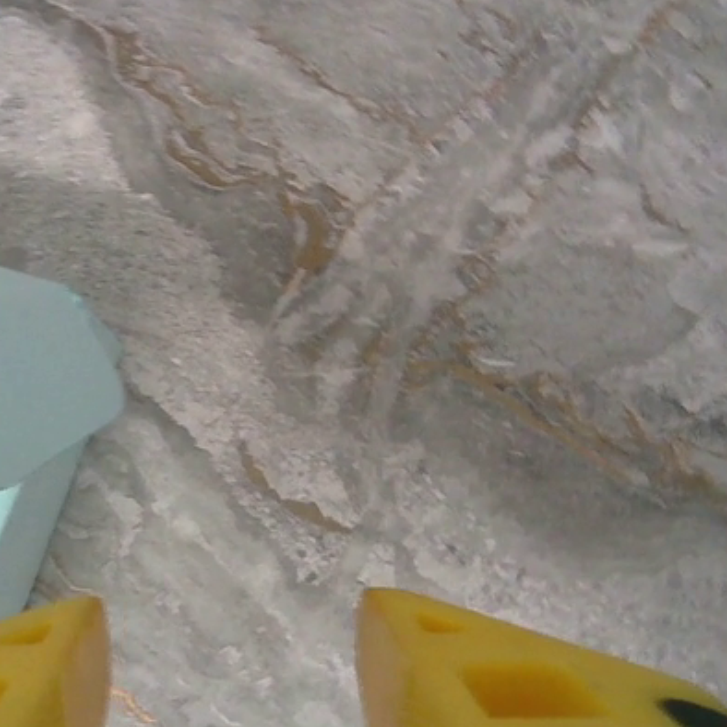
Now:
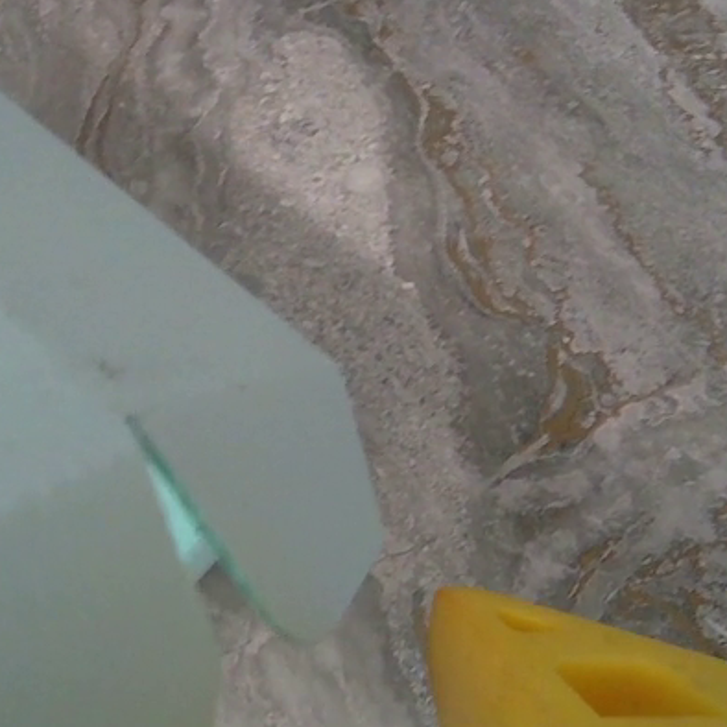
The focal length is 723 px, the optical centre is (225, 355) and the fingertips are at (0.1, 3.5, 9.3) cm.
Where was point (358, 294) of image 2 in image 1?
[108, 222]
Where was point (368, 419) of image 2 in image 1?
[151, 322]
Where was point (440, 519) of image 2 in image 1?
[238, 377]
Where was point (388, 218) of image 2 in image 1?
[111, 148]
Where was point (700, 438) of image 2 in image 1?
[426, 214]
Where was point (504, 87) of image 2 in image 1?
out of view
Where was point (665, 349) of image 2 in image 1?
[374, 153]
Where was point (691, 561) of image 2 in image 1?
[451, 318]
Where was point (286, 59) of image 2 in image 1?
out of view
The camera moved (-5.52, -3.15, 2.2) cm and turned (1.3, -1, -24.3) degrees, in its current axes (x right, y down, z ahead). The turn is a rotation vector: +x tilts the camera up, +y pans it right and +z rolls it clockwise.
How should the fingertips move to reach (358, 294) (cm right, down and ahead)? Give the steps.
Match in image 1: (108, 222)
Lens distortion: small
With the camera's turn undone = (108, 222) rotated by (-1.3, 1, 24.3) degrees = (182, 205)
Parallax in x = 182 - 358 = -176 px
Pixels from centre = 182 - 225 = -43 px
Depth = (focal length · move right - pixels from centre · move ahead) / parallax = (723 · (-5.52) - (-43) · 2.2) / (-176) = (-3990.96 - (-94.6)) / (-176) = -3896.36 / (-176) = 22.1 cm
Right of the camera = (x - centre x) · depth / focal length = (358 - 225) · 22.1 / 723 = 4.1 cm
Down from the camera = (y - centre y) · depth / focal length = (294 - 355) · 22.1 / 723 = -1.9 cm
Offset = (right, down, depth) - fingertips = (4.1, -1.9, 22.1) - (0.1, 3.5, 9.3) = (4.0, -5.4, 12.8) cm
Would the fingertips close on that exact spot? no
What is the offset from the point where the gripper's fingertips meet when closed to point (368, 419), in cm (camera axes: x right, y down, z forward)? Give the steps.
Match in image 1: (151, 322)
Lens distortion: small
With the camera's turn undone = (151, 322) rotated by (-1.3, 1, 24.3) degrees = (180, 313)
Parallax in x = 180 - 368 = -188 px
Pixels from centre = 180 - 225 = -45 px
Depth = (focal length · move right - pixels from centre · move ahead) / parallax = (723 · (-5.52) - (-45) · 2.2) / (-188) = (-3990.96 - (-99)) / (-188) = -3891.96 / (-188) = 20.7 cm
Right of the camera = (x - centre x) · depth / focal length = (368 - 225) · 20.7 / 723 = 4.1 cm
Down from the camera = (y - centre y) · depth / focal length = (419 - 355) · 20.7 / 723 = 1.8 cm
Offset = (right, down, depth) - fingertips = (4.1, 1.8, 20.7) - (0.1, 3.5, 9.3) = (4.0, -1.7, 11.4) cm
Would the fingertips close on that exact spot? no
